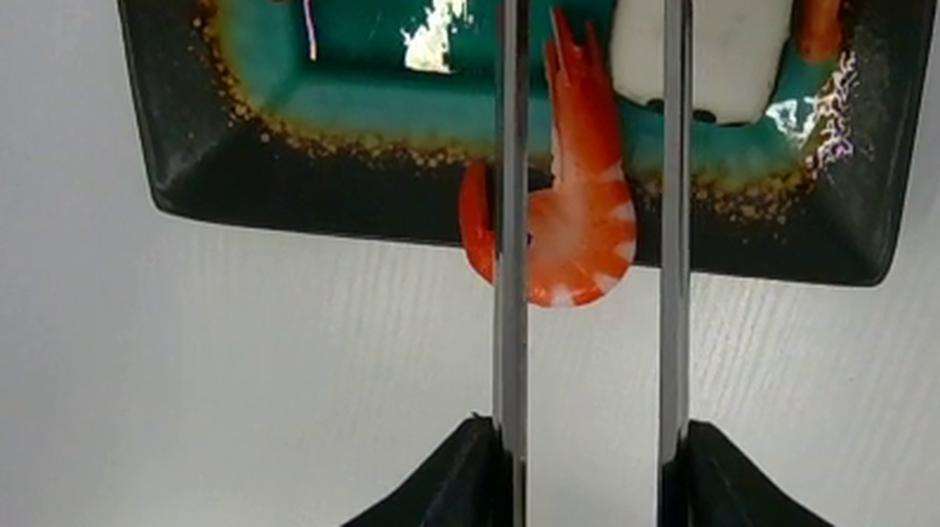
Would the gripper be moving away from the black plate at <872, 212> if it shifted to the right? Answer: Nope
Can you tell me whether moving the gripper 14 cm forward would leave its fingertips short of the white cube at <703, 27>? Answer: Nope
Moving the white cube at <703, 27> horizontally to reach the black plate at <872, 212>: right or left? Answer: right
